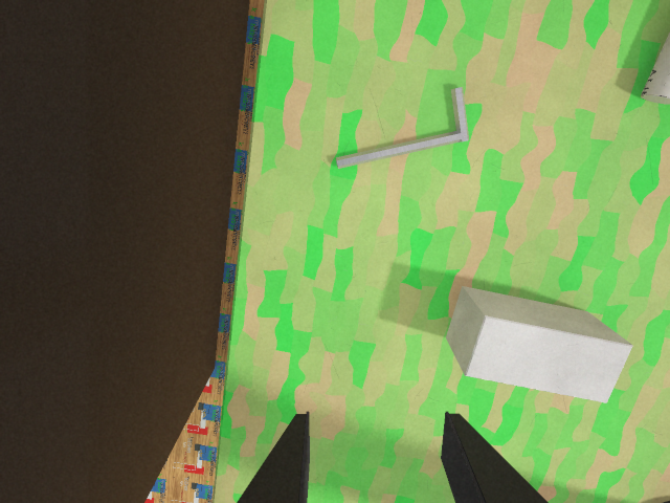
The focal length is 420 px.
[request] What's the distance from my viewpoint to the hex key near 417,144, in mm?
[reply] The hex key near 417,144 sits about 273mm away.
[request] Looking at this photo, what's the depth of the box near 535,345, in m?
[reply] 0.263m, roughly.
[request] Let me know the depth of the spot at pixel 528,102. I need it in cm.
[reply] Its depth is about 27.1cm.
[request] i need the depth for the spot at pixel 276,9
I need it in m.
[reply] Around 0.258m.
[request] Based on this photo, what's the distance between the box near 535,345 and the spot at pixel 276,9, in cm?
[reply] Looks like 26.0cm.
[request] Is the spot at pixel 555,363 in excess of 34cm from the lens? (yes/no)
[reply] No
